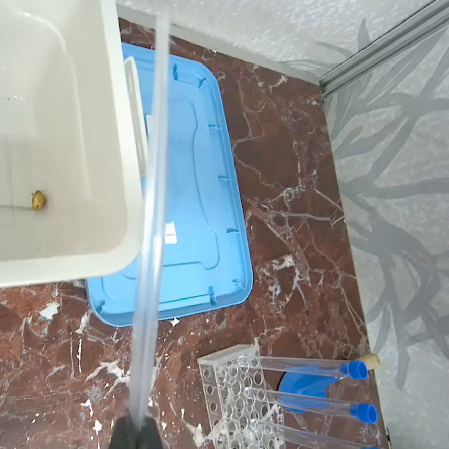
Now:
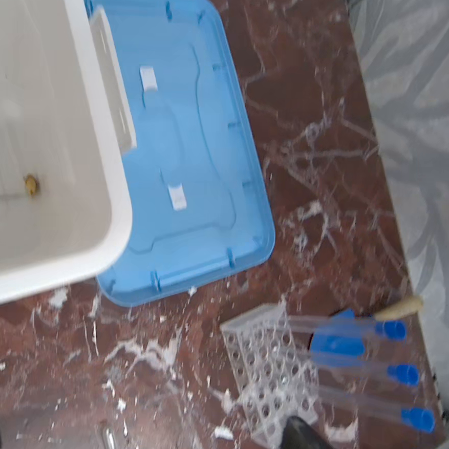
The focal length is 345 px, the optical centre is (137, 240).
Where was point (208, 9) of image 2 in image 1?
[209, 77]
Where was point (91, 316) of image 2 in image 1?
[79, 333]
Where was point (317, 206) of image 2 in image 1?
[290, 260]
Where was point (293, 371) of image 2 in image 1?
[262, 412]
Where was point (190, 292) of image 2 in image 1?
[172, 322]
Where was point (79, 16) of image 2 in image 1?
[117, 56]
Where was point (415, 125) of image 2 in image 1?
[375, 202]
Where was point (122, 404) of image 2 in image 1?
[98, 425]
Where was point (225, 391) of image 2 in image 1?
[197, 425]
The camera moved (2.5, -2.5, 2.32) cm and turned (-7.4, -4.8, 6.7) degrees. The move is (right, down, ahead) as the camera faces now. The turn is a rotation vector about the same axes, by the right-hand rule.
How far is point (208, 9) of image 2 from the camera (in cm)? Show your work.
In image 1: (209, 77)
Lens distortion: small, but non-square pixels can throw off triangulation
Estimated depth ≈ 45.9 cm
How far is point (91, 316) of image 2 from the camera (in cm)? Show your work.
In image 1: (79, 333)
Lens distortion: small, but non-square pixels can throw off triangulation
Estimated depth ≈ 36.3 cm
